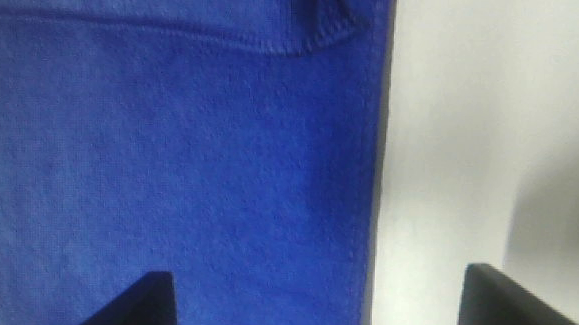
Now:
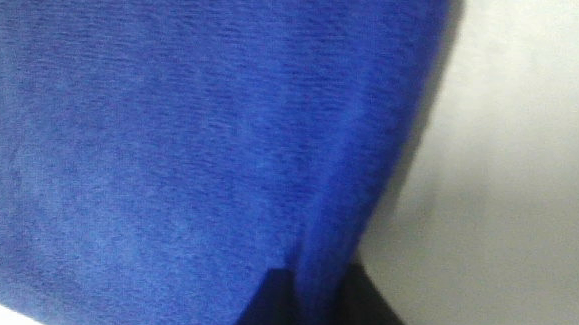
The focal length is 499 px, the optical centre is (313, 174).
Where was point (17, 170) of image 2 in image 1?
[79, 265]
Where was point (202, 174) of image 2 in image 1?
[218, 279]
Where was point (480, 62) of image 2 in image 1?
[390, 232]
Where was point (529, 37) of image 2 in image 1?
[414, 224]
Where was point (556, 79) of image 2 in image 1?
[429, 248]
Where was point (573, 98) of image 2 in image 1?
[438, 259]
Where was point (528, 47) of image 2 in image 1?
[414, 229]
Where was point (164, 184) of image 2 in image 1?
[191, 284]
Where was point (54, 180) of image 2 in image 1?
[107, 274]
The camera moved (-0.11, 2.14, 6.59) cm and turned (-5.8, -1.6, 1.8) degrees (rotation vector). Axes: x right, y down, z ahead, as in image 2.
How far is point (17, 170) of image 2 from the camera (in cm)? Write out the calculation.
Same point in image 1: (79, 265)
Lens distortion: small
Without the rotation = (79, 265) rotated by (5.8, 1.6, -1.8) degrees = (101, 220)
Disparity in x = 101 - 17 = 84 px
Pixels from centre = 101 - 313 = -212 px
Depth = (focal length × move right - pixels from centre × move ahead) / disparity = (499 × (-0.11) - (-212) × 6.59) / 84 = (-54.89 - (-1397.08)) / 84 = 1342.19 / 84 = 16.0 cm
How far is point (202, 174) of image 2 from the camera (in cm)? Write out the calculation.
Same point in image 1: (218, 279)
Lens distortion: small
Without the rotation = (218, 279) rotated by (5.8, 1.6, -1.8) degrees = (236, 229)
Disparity in y = 229 - 174 = 55 px
Pixels from centre = 229 - 174 = 55 px
Depth = (focal length × move down - pixels from centre × move ahead) / disparity = (499 × 2.14 - 55 × 6.59) / 55 = (1067.86 - 362.45) / 55 = 705.41 / 55 = 12.8 cm
